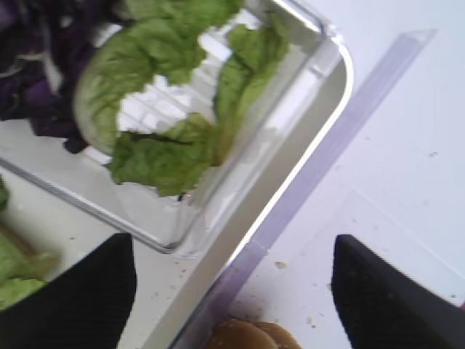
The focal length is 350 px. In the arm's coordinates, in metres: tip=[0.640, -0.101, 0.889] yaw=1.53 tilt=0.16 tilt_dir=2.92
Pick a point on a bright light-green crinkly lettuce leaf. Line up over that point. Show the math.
Bright light-green crinkly lettuce leaf: at (15, 290)
Spot straight below the gripper: (229, 203)
Error right in the image ≈ -0.116 m
Error up in the image ≈ -0.054 m
Image right, in the arm's axes = (cos(yaw), sin(yaw)) = (cos(1.53), sin(1.53)) = (0.041, 0.999)
Image up, in the arm's axes = (-sin(yaw), cos(yaw)) = (-0.999, 0.041)
Move = error right * image right + error up * image up = -0.116 * (0.041, 0.999) + (-0.054) * (-0.999, 0.041) = (0.049, -0.118) m
Goal = tip + move = (0.640, -0.101) + (0.049, -0.118) = (0.689, -0.219) m
Distance to move = sqrt(0.049^2 + (-0.118)^2) = 0.128 m
Lined up already (within 0.02 m)? 0.128 >= 0.02, so no
